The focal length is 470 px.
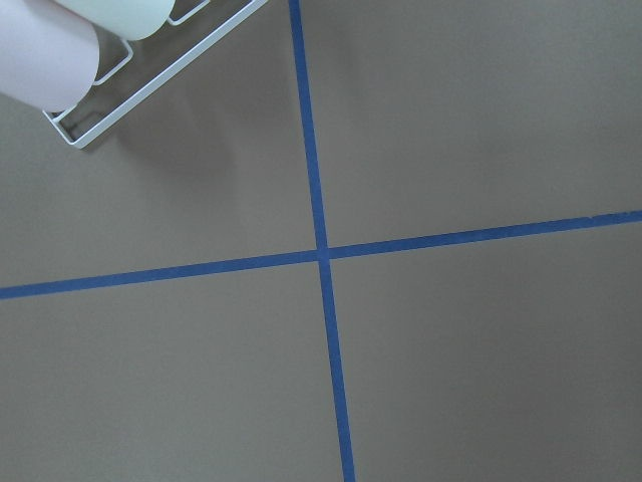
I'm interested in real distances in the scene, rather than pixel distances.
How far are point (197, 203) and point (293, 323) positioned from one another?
13.8 centimetres

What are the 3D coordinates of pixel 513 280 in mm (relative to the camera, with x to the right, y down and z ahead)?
(167, 32, 406)

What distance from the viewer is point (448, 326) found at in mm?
406

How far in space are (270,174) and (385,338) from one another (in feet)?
0.58

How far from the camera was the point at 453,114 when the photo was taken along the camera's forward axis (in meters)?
0.42

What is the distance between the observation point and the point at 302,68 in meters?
0.42

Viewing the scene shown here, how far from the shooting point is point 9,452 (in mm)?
412

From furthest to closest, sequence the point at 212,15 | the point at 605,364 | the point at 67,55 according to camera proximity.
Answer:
1. the point at 212,15
2. the point at 605,364
3. the point at 67,55

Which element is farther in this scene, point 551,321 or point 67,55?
point 551,321

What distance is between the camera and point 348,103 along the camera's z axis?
1.377 ft

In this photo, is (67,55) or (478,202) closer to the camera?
(67,55)

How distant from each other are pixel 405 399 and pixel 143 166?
31.0 centimetres

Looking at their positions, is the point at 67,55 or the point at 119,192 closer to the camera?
the point at 67,55

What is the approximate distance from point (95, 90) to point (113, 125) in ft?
0.12

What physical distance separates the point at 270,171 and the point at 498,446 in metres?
0.31

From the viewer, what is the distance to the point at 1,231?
1.383 feet

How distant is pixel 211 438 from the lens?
406 mm

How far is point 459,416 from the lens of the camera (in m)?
0.40

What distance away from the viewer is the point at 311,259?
41.2 cm

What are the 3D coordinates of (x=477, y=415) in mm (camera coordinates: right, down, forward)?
(134, 147, 401)

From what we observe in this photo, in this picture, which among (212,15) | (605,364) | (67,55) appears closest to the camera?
(67,55)

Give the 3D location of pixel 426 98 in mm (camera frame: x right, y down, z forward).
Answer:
(94, -130, 418)

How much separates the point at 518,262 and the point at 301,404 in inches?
8.87
